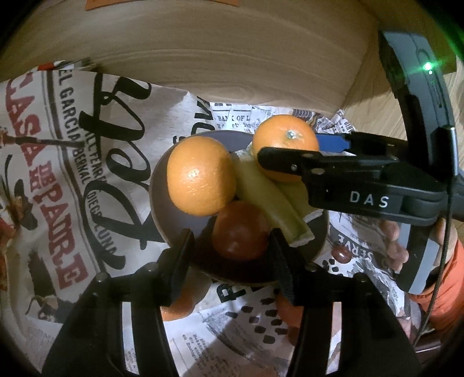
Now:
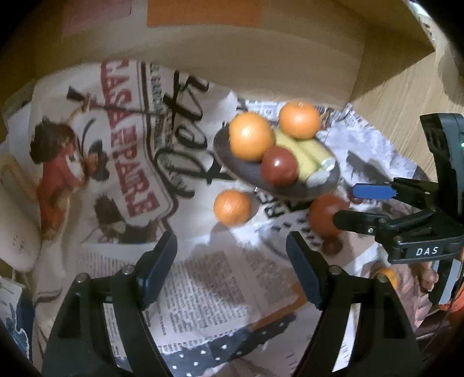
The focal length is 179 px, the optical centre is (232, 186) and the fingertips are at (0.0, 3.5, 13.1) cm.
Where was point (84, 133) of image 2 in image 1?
[6, 173]
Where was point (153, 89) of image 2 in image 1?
[64, 110]
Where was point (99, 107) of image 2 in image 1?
[12, 140]
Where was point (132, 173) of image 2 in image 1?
[59, 221]
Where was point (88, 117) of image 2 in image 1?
[5, 153]
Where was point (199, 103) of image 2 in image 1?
[137, 114]
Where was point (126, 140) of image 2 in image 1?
[44, 181]
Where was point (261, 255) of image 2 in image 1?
[210, 350]
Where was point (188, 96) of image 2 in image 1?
[119, 108]
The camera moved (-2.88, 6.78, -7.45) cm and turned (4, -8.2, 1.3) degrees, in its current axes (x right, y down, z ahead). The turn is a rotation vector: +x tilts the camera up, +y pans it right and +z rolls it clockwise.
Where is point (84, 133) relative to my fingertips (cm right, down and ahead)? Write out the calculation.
In image 1: (6, 173)
Lens distortion: too large to triangulate
Depth by eye ~ 17.0 cm
Right of the camera ~ -19.7 cm
Down from the camera ~ -7.1 cm
From the fingertips = (right, down, depth) - fingertips = (-19.7, -7.1, 17.0) - (0.0, 3.5, 13.1) = (-19.7, -10.6, 3.9) cm
Would the fingertips close on that exact spot? no
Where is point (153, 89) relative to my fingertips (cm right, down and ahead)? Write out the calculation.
In image 1: (64, 110)
Lens distortion: significant, but it mostly cancels in the depth
Corrected for the turn = (64, 110) rotated by (-4, 8.2, -1.3) degrees = (109, 135)
Parallax in y = 135 - 89 = 46 px
Pixels from centre = 135 - 186 = -51 px
Depth = (focal length * move down - pixels from centre * move ahead) / parallax = (179 * 6.78 - (-51) * (-7.45)) / 46 = (1213.62 - 379.95) / 46 = 833.67 / 46 = 18.1 cm
Right of the camera ~ -9.8 cm
Down from the camera ~ -12.0 cm
From the fingertips = (right, down, depth) - fingertips = (-9.8, -12.0, 18.1) - (0.0, 3.5, 13.1) = (-9.8, -15.5, 5.0) cm
Would the fingertips close on that exact spot? no
